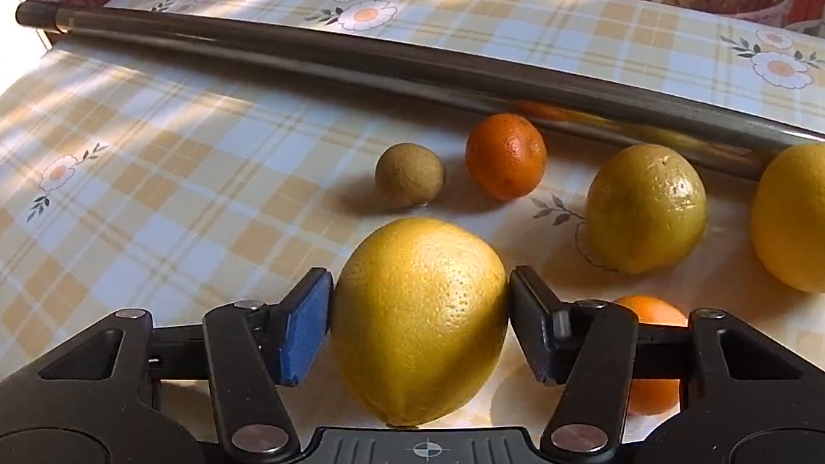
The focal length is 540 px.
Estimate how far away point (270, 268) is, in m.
0.22
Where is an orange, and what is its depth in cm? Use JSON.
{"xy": [824, 217], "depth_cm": 14.6}
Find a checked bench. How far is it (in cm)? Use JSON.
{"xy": [171, 153], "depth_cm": 28.8}
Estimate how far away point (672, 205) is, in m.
0.17
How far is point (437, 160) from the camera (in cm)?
23.0
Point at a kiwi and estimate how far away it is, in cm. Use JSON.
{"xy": [410, 177], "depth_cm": 22.1}
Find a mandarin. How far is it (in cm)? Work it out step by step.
Location: (506, 155)
Edge pixels: (476, 126), (537, 186)
Span in pixels = √((537 − 476)² + (186 − 126)²) = 86 px
True span ≈ 3.5 cm
Depth = focal length × true span / span in pixels = 540 × 3.5 / 86 = 22.0 cm
